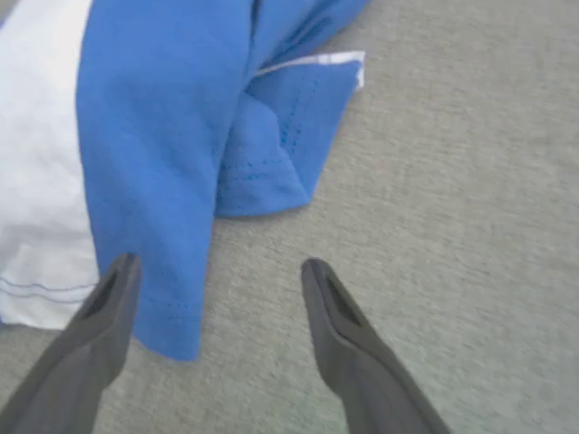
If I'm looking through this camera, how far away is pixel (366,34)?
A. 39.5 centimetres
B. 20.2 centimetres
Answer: B
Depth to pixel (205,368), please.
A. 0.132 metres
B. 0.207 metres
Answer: A
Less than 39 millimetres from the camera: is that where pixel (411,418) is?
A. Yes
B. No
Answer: B
